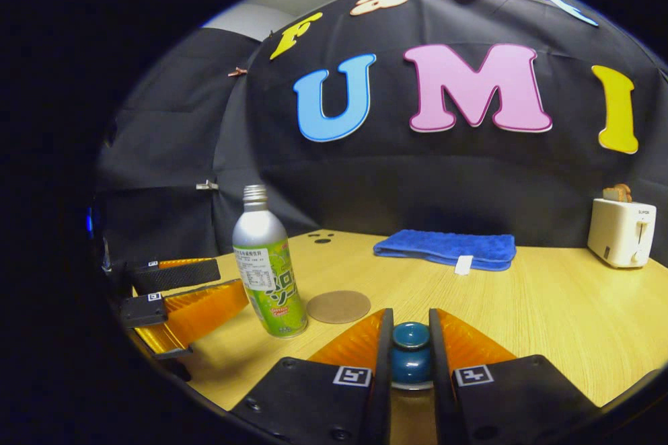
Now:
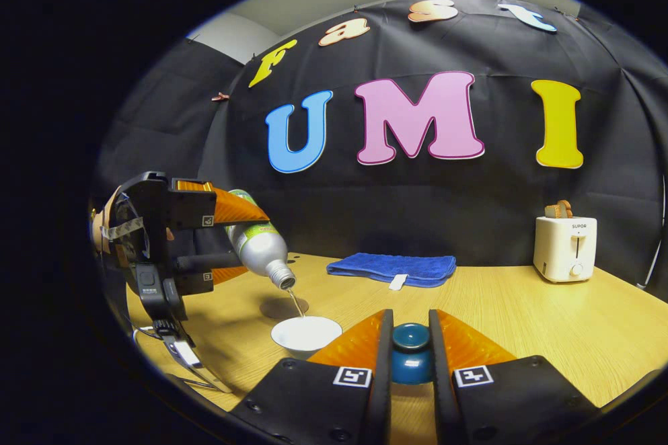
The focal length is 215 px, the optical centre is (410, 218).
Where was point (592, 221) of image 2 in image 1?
[653, 208]
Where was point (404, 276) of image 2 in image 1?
[470, 258]
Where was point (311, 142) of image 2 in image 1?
[352, 107]
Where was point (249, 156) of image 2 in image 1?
[274, 128]
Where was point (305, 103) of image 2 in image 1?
[342, 67]
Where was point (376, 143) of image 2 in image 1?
[432, 109]
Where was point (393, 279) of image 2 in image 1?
[457, 262]
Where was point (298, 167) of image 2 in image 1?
[336, 134]
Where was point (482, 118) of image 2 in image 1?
[548, 93]
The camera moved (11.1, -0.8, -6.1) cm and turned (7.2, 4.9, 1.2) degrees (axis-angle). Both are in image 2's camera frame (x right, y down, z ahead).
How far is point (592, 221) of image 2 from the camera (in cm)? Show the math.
Same point in image 1: (653, 208)
Lens distortion: too large to triangulate
Depth ≈ 32.6 cm
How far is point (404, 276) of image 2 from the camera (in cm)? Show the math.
Same point in image 1: (470, 258)
Lens distortion: too large to triangulate
Depth ≈ 53.5 cm
